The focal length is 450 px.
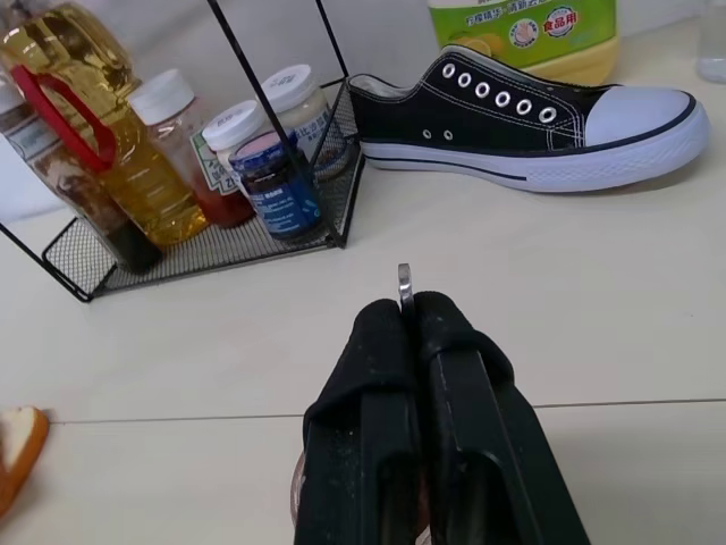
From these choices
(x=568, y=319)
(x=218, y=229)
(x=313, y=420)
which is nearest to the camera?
(x=313, y=420)

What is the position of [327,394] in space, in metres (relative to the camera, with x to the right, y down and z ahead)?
(-0.005, 0.018, 0.067)

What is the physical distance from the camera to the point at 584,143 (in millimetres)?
272

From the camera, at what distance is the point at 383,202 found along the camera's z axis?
37.9 cm

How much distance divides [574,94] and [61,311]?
1.660ft

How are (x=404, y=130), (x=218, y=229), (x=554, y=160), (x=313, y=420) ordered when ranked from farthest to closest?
(x=218, y=229) → (x=404, y=130) → (x=554, y=160) → (x=313, y=420)

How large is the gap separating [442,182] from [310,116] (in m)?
0.131

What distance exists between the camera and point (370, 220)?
0.369 meters

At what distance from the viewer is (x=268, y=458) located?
9.51 inches

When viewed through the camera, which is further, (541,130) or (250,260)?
(250,260)

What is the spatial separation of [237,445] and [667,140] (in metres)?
0.300

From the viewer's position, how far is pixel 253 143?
0.357m

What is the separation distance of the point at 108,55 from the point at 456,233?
33.3 cm

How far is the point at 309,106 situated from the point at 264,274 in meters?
0.152

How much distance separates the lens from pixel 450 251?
1.001ft

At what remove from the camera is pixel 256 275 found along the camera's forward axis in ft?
1.225

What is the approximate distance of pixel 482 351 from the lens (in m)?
0.072

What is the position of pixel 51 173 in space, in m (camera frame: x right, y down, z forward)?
(-0.267, -0.087, 0.385)

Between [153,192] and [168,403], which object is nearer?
[168,403]

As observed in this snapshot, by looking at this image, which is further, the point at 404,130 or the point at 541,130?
the point at 404,130

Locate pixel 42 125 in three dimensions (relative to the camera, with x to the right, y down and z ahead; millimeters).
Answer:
(-267, -125, 373)

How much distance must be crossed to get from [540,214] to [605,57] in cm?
16.5

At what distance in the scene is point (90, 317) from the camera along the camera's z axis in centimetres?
43.1
